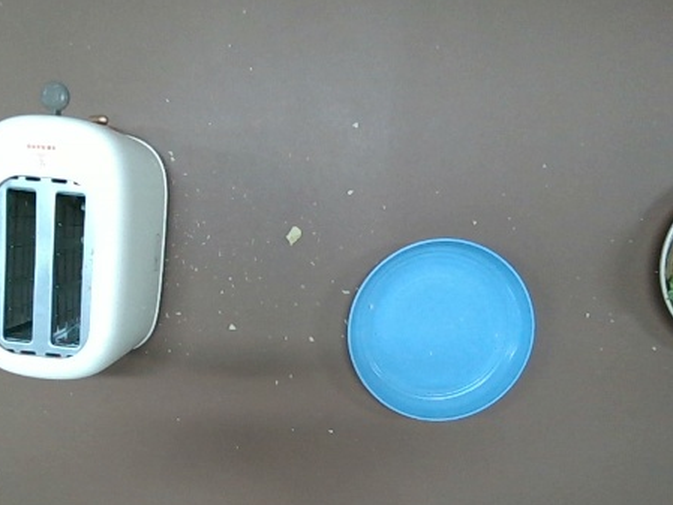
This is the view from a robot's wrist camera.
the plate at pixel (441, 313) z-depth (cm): 63.2
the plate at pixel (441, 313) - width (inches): 7.8
